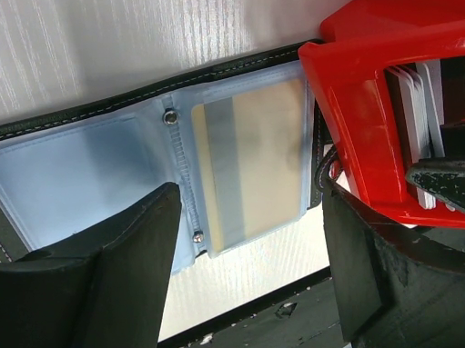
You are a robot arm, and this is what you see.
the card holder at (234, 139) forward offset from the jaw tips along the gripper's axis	2.4 cm
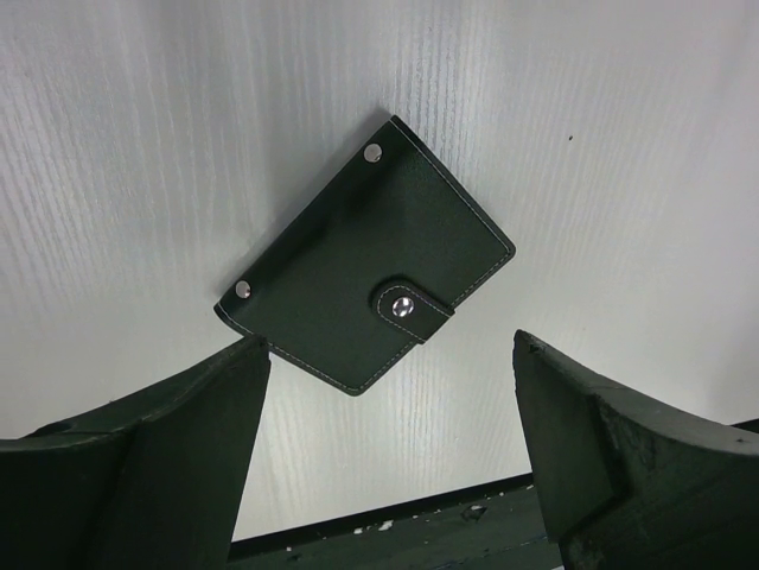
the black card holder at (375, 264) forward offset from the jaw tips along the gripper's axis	4.8 cm
